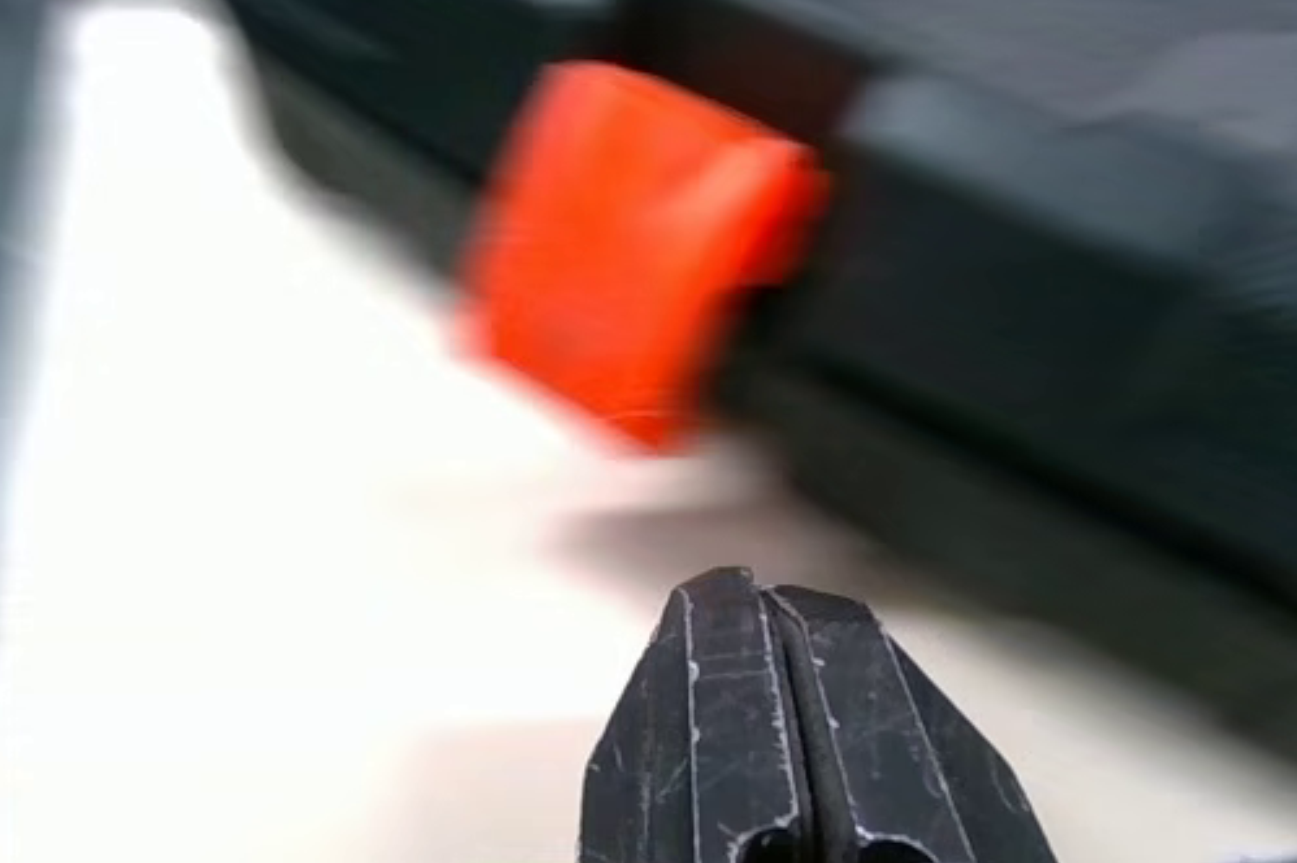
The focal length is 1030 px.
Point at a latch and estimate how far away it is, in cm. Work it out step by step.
Position in the image: (625, 240)
Endpoints: (554, 397), (704, 97)
Size in pixels = sqrt((704 - 554)^2 + (397 - 97)^2) = 335 px
Real size: about 3.7 cm
Depth = focal length * real size / size in pixels = 1030 * 3.7 / 335 = 11.4 cm
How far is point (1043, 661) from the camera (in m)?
0.134
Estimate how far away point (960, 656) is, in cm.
13.1
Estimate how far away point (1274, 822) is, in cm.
12.3
